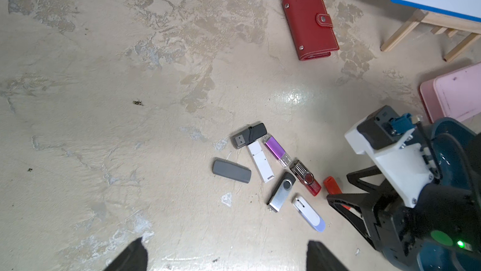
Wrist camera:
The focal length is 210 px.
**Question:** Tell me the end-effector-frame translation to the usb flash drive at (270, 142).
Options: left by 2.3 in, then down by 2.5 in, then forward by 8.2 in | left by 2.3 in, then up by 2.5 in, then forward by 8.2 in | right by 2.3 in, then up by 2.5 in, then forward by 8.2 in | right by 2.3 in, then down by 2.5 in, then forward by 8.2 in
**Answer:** right by 2.3 in, then down by 2.5 in, then forward by 8.2 in

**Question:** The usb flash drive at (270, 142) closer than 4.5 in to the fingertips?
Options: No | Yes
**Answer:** No

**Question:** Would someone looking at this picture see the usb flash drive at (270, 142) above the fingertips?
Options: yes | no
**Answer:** yes

